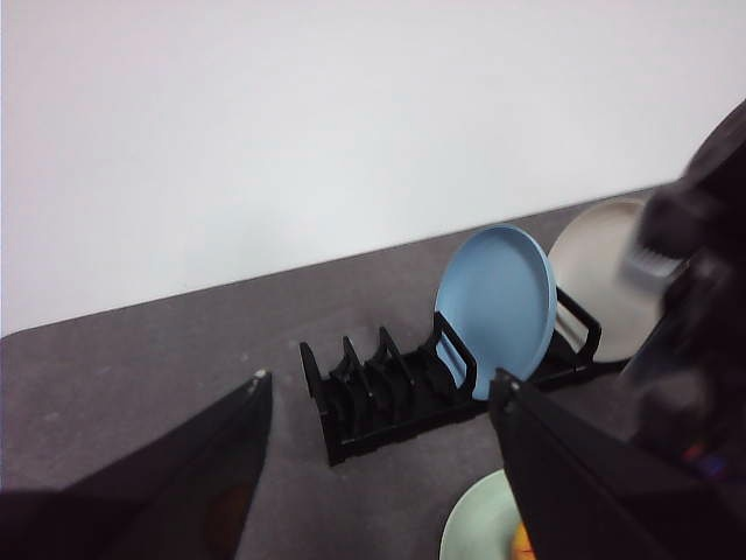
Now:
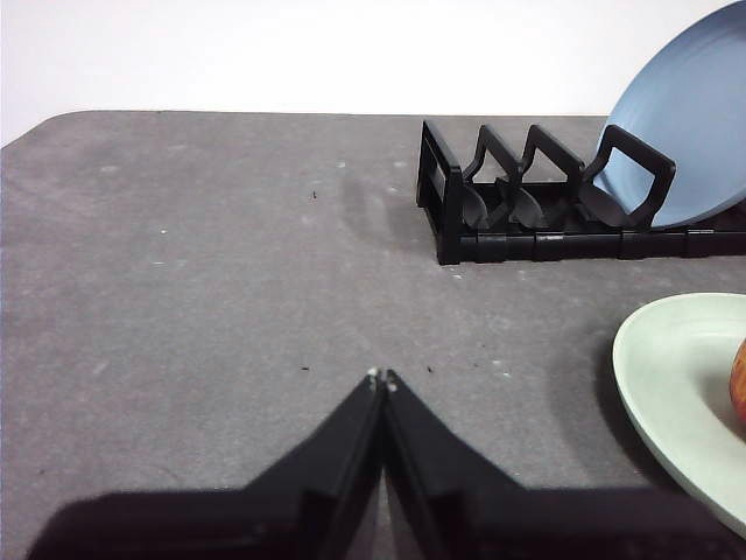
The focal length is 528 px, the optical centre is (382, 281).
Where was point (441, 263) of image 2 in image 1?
[331, 464]
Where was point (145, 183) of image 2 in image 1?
[86, 429]
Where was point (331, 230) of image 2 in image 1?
hidden
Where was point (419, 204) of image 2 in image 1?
[311, 399]
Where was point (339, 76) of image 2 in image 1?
[228, 253]
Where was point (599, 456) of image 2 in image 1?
out of view
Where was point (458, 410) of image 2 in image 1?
out of view
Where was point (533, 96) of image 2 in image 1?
[392, 230]
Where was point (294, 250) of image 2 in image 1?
hidden
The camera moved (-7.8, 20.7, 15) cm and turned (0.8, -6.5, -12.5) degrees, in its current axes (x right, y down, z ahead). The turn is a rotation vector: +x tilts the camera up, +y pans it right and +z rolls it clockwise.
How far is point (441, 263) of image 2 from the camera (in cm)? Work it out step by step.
Match in image 1: (331, 464)
Lens distortion: small
Without the rotation = (331, 464) rotated by (-0.8, 6.5, 12.5) degrees = (351, 462)
Disparity in y = 462 − 263 = 199 px
Pixels from centre = 462 − 281 = 181 px
Depth = (focal length × move down − pixels from centre × move ahead) ÷ disparity = (528 × 20.7 − 181 × 15) ÷ 199 = (10929.6 − 2715) ÷ 199 = 8214.6 ÷ 199 = 41.3 cm
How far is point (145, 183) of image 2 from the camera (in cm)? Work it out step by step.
Match in image 1: (86, 429)
Lens distortion: small
Without the rotation = (86, 429) rotated by (-0.8, 6.5, 12.5) degrees = (135, 370)
Disparity in y = 370 − 183 = 187 px
Pixels from centre = 370 − 281 = 89 px
Depth = (focal length × move down − pixels from centre × move ahead) ÷ disparity = (528 × 20.7 − 89 × 15) ÷ 187 = (10929.6 − 1335) ÷ 187 = 9594.6 ÷ 187 = 51.3 cm
